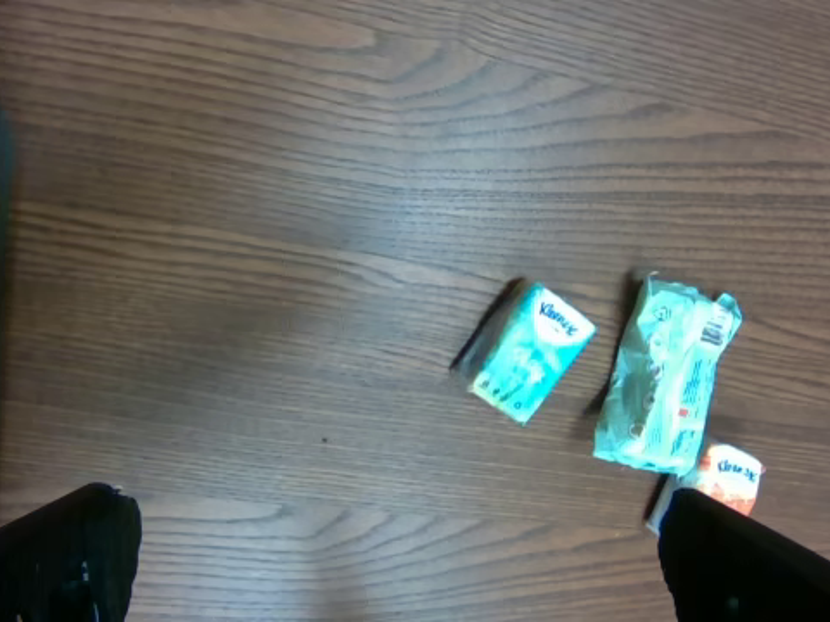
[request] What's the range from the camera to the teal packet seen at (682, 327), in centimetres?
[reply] 34.3 cm
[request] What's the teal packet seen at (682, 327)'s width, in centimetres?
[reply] 6.1 cm
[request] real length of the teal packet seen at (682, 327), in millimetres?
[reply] 115 mm
